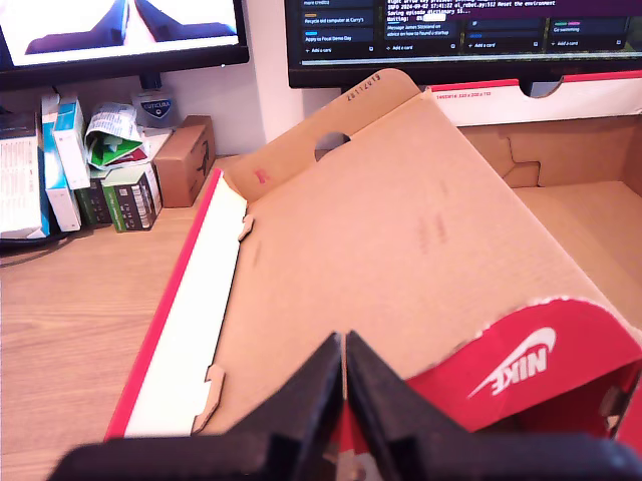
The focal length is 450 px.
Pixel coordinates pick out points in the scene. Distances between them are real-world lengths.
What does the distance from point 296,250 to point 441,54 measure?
267 millimetres

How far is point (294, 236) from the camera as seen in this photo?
0.34 meters

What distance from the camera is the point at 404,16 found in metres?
0.43

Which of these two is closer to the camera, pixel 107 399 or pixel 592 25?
pixel 107 399

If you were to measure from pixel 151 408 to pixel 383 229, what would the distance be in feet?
0.52

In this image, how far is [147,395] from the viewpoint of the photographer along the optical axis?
235 millimetres

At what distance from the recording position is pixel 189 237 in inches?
13.82

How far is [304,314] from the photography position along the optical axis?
0.26 metres

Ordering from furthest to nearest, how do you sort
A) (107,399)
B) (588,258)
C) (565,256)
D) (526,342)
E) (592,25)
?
(592,25)
(588,258)
(107,399)
(565,256)
(526,342)

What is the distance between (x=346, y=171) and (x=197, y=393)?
8.14 inches

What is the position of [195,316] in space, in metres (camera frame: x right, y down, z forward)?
(-0.090, 0.044, 0.298)

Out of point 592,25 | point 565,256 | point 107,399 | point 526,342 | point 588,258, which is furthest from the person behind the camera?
point 592,25

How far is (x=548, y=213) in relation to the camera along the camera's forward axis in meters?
0.42

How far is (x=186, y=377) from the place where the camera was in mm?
260

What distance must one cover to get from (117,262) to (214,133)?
26.6 cm

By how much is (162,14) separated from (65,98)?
0.412ft

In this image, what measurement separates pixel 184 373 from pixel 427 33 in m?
0.38

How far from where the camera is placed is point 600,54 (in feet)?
1.46

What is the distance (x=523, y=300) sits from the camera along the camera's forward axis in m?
0.17

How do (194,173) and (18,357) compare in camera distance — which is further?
(194,173)

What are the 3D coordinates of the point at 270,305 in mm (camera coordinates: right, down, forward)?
(-39, 36, 289)

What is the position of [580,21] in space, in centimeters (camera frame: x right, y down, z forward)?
(23.6, -21.8, 43.3)
